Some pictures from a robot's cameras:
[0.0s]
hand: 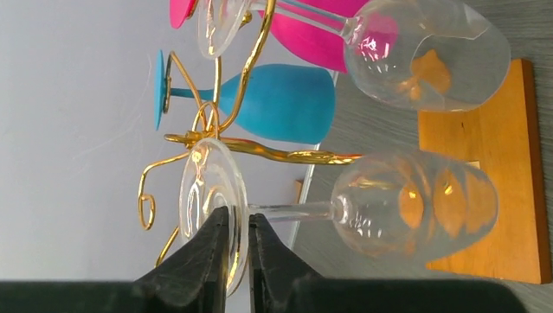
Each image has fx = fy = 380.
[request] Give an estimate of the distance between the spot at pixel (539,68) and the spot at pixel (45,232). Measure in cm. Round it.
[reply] 69 centimeters
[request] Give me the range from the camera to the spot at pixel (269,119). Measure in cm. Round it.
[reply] 36 centimeters
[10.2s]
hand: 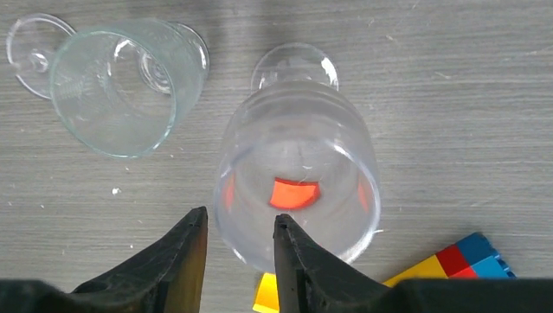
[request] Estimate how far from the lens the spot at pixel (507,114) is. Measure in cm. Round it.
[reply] 30 centimeters
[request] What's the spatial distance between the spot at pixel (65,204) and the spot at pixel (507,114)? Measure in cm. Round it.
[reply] 39 centimeters
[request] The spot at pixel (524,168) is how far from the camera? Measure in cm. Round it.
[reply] 31 centimeters
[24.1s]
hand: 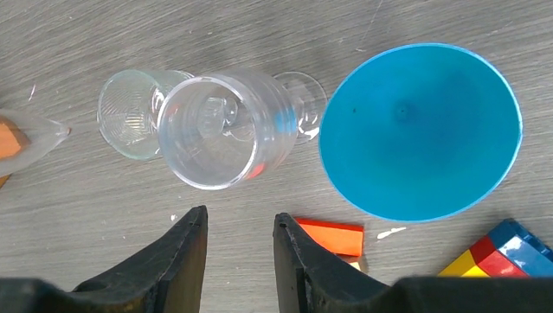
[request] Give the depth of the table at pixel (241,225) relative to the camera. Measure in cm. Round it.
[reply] 40 centimeters
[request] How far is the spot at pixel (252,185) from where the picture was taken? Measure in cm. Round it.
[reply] 38 centimeters
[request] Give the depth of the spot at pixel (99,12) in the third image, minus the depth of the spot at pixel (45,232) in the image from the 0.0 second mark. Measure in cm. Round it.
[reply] -17 centimeters
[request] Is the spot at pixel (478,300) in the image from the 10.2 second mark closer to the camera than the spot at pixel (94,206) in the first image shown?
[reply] yes
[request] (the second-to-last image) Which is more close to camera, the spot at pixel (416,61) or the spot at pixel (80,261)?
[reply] the spot at pixel (416,61)
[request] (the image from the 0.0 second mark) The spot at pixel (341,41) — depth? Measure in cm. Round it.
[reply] 28 centimeters
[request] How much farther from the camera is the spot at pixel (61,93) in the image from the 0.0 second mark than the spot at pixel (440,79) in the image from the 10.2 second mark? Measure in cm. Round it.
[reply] 24 centimeters
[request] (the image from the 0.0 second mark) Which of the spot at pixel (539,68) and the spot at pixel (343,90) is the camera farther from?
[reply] the spot at pixel (343,90)
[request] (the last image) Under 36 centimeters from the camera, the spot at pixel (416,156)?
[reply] yes
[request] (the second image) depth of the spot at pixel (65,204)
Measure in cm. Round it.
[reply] 34 centimeters
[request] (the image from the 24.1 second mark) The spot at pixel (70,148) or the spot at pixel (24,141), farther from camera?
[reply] the spot at pixel (70,148)
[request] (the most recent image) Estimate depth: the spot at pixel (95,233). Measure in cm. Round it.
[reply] 46 centimeters
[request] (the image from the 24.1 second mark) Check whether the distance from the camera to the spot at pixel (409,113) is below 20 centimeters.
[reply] no
